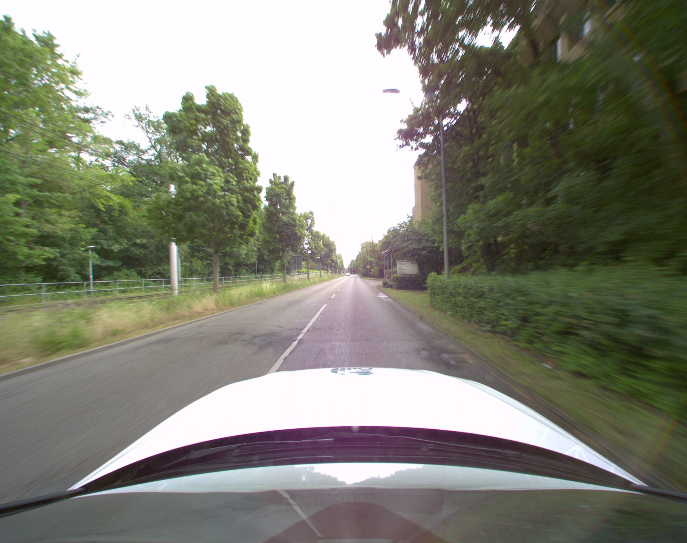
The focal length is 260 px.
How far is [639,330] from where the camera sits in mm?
2682

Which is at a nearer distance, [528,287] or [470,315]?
[528,287]

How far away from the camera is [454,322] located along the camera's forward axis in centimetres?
691

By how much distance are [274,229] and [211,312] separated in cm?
1483

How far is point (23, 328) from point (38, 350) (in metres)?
0.48

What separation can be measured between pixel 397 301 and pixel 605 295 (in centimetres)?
963

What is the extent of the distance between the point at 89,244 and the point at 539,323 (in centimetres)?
3215

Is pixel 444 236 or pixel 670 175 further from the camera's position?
pixel 444 236

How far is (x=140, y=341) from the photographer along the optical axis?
6.01 m

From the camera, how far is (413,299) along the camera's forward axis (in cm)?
1298

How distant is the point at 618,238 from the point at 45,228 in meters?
29.3

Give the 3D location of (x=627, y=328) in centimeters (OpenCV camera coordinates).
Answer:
(295, 60, 271)

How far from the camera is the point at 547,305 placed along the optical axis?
3927 mm

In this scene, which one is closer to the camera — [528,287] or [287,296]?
[528,287]

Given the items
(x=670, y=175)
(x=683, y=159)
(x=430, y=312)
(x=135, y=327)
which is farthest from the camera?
(x=430, y=312)

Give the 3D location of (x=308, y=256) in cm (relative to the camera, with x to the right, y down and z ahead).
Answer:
(-575, -196, 3701)

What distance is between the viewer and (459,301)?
7.65 meters

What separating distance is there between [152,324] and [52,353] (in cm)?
244

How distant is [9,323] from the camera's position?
530 centimetres

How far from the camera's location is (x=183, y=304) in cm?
944

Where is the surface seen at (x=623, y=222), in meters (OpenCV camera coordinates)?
(4.53, -0.77, 4.23)

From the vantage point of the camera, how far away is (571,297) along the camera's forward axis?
3.47 meters

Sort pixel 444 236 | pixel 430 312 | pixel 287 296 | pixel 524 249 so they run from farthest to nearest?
pixel 287 296 > pixel 524 249 > pixel 444 236 > pixel 430 312
